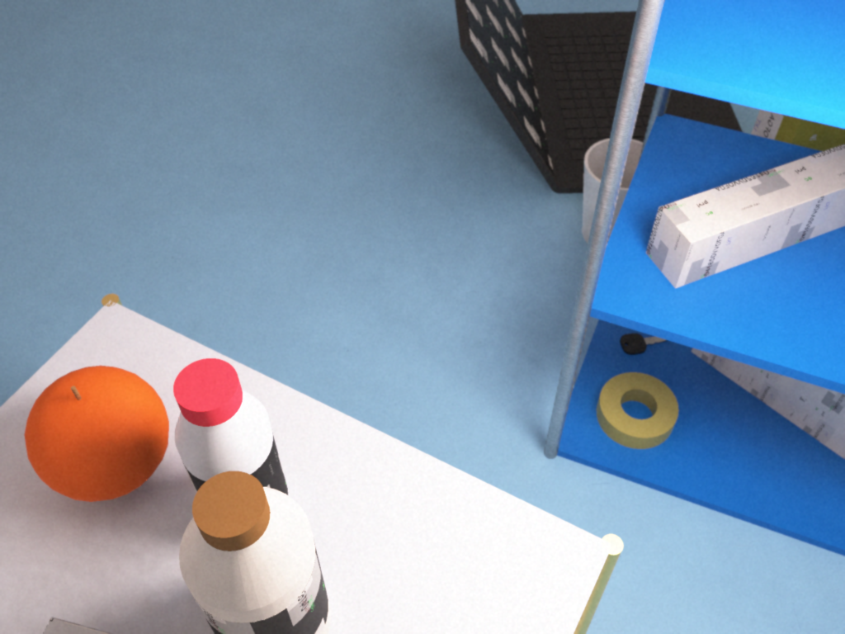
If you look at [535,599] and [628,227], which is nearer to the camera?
[535,599]

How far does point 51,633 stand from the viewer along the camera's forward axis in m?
0.411

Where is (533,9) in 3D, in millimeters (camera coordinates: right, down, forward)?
(157, -434, 1197)

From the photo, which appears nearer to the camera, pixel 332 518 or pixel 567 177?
pixel 332 518

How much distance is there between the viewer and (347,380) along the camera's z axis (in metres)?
0.800

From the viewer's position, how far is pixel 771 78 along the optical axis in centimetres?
43.1

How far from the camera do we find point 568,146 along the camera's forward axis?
0.992 m

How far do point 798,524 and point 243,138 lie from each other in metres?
0.728

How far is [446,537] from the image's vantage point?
482 mm

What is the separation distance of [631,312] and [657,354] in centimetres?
23.6

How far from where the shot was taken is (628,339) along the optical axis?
813 mm

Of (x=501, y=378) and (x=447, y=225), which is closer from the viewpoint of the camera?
(x=501, y=378)

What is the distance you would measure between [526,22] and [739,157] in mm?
552

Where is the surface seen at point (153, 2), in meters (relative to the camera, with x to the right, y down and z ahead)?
(-0.384, -0.451, 1.214)

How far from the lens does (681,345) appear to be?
81.2 cm

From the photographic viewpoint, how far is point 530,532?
0.484 meters

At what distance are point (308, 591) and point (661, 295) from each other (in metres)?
0.334
